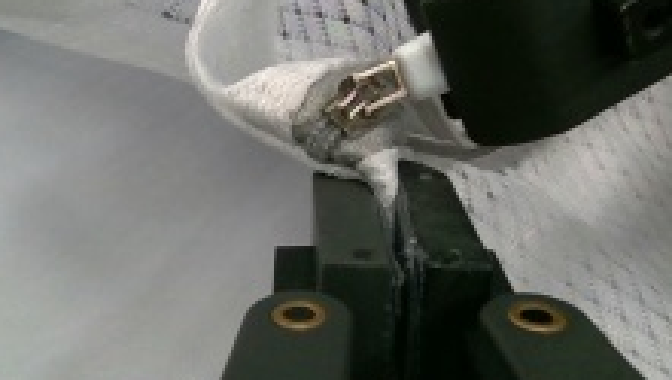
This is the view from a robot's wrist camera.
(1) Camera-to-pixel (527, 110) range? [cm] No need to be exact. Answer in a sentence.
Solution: Its depth is about 10 cm.
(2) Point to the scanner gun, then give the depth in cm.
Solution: I can't tell, because I don't see any scanner gun.
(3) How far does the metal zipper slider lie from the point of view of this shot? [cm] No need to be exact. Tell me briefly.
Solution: Close to 10 cm.
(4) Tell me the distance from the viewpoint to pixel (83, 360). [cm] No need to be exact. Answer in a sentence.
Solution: Pixel (83, 360) sits about 14 cm away.
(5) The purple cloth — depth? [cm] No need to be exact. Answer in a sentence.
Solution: This photo doesn't show any purple cloth.
